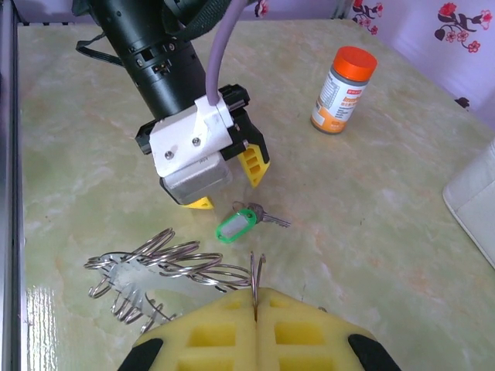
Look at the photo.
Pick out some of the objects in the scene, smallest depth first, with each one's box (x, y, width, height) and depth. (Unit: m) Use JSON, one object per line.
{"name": "key with green tag", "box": [216, 209, 41, 34], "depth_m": 0.311}
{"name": "bottle with orange lid", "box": [311, 46, 66, 88], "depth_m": 0.361}

